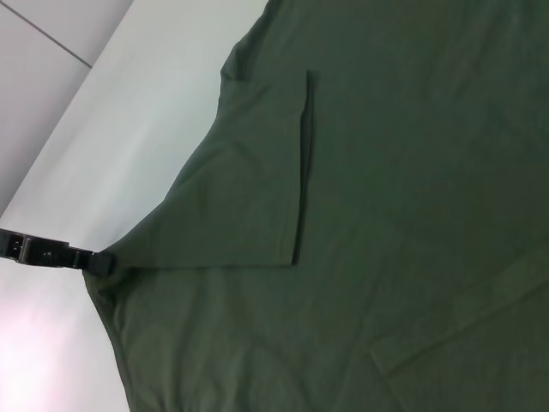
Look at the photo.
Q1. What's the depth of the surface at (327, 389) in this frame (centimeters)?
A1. 33.6 centimeters

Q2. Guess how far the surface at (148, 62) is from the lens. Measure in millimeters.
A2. 700 millimeters

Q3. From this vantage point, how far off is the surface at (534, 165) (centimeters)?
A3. 31.3 centimeters

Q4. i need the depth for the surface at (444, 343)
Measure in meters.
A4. 0.302 meters

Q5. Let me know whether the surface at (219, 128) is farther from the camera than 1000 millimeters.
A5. No

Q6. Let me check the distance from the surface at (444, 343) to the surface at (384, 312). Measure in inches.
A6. 1.7 inches

